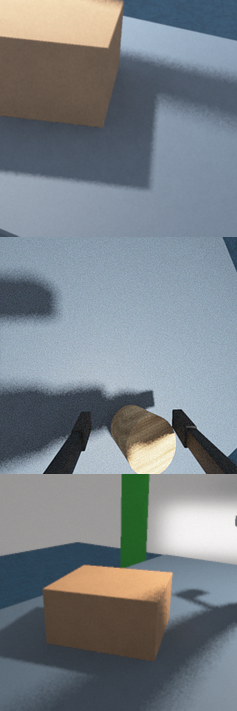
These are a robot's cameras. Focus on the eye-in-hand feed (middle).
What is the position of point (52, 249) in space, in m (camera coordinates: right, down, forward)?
(-0.072, -0.115, 0.158)

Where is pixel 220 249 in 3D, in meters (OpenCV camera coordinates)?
(0.179, -0.187, 0.248)

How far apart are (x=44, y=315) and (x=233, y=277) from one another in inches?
12.23

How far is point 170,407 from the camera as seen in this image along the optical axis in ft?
0.574

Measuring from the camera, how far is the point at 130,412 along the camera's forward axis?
135mm

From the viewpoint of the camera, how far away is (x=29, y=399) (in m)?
0.133

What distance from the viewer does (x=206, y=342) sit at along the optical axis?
20.8 centimetres

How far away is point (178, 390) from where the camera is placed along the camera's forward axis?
18.2cm

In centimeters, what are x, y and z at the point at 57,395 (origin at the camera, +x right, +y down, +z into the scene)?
(-5.8, 3.8, 14.0)

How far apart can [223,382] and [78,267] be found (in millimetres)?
247

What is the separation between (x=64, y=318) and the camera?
0.152 metres

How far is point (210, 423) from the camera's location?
0.190 meters

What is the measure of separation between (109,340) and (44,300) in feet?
0.257

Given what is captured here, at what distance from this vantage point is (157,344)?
182 millimetres

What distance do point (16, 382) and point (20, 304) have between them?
0.075m

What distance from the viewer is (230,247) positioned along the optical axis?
5.785 feet
